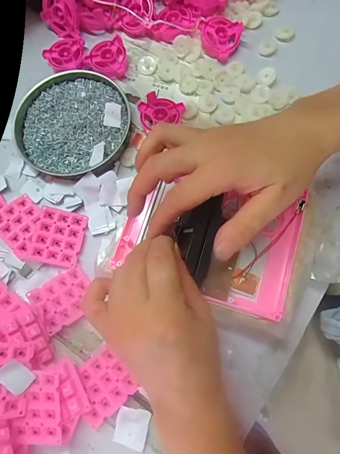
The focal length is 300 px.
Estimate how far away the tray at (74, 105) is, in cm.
36.3
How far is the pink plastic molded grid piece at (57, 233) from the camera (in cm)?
33.2
